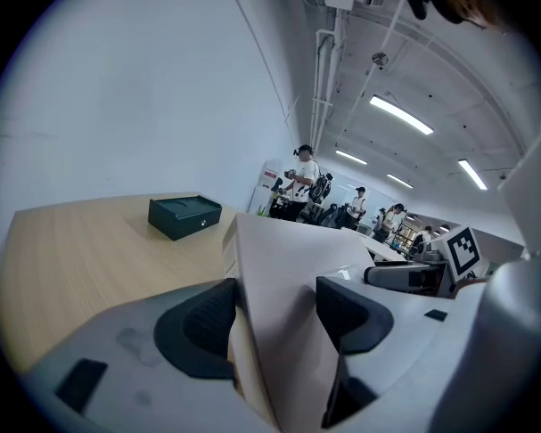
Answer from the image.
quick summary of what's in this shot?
A gripper with black fingertips is at a pale box-like object by a wood-look tabletop, with another small box on the table and several people standing in the room behind.
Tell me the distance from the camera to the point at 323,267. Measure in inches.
4.5
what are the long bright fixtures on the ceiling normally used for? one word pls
Lighting
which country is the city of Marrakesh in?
Marrakesh is in Morocco.
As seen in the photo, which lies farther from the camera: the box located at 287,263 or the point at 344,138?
point at 344,138
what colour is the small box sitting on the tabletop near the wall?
Dark green
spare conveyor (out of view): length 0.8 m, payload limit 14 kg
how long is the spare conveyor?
The spare conveyor is 0.8 m long.
